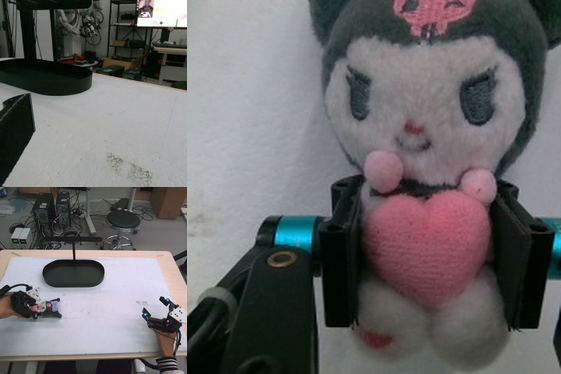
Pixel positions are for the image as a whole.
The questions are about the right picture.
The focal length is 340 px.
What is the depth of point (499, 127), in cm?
6.5
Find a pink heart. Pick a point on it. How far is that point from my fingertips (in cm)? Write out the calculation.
Where the fingertips would meet: at (416, 209), depth: about 11.4 cm
Pink heart: at (427, 242), depth: about 6.7 cm
Forward = object depth - fingertip depth = 6.7 - 11.4 = -4.7 cm
Right of the fingertips: about -0.2 cm
Down from the fingertips: about 0.3 cm
Straight-line distance = sqrt(forward^2 + right^2 + down^2) = sqrt((-4.7)^2 + (-0.2)^2 + 0.3^2) = 4.7 cm
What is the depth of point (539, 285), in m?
0.073
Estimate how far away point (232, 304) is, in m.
0.067
